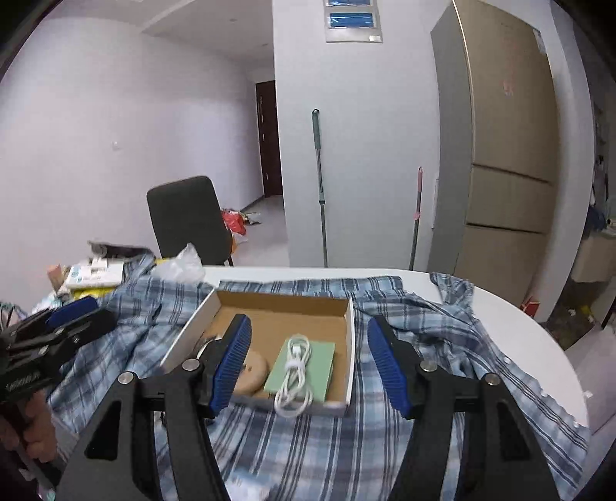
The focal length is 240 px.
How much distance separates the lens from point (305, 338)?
29.9 centimetres

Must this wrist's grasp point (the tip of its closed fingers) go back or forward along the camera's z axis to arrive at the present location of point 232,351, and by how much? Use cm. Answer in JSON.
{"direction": "back", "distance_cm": 4.1}

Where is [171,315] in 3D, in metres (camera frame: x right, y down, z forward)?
(-0.241, 0.102, 0.363)

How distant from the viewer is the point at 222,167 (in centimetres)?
281.6

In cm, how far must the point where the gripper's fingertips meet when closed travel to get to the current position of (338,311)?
25.5

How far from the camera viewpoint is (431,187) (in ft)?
3.972

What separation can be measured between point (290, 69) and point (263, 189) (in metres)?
3.211

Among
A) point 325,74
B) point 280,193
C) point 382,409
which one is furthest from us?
point 280,193

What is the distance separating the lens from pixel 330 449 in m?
0.190

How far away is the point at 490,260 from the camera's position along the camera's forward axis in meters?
0.841

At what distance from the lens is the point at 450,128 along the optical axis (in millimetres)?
875

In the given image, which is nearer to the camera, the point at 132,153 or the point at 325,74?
the point at 325,74

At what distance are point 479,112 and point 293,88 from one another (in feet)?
3.274

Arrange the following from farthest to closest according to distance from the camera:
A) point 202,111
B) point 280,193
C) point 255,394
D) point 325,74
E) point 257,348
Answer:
1. point 280,193
2. point 202,111
3. point 325,74
4. point 257,348
5. point 255,394

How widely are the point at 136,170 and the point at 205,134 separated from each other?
114.8 cm

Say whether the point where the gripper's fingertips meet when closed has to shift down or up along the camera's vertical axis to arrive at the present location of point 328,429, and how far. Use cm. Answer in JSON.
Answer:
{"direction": "down", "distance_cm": 15.6}

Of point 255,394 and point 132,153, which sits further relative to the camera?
point 132,153

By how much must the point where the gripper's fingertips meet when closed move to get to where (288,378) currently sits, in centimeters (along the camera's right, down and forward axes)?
(-2.1, 9.4, 10.3)

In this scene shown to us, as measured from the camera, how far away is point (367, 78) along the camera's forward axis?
3.301ft

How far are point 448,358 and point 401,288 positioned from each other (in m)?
0.212

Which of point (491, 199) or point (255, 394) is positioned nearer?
point (255, 394)

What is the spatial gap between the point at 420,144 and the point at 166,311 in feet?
4.535

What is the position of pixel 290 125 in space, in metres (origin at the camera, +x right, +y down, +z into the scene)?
(-0.092, -0.767, 1.229)

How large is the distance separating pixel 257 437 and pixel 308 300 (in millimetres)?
223

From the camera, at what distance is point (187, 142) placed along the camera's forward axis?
205.8 centimetres

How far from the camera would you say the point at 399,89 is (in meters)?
0.996

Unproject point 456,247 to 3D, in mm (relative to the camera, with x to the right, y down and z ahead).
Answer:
(685, -43, 924)
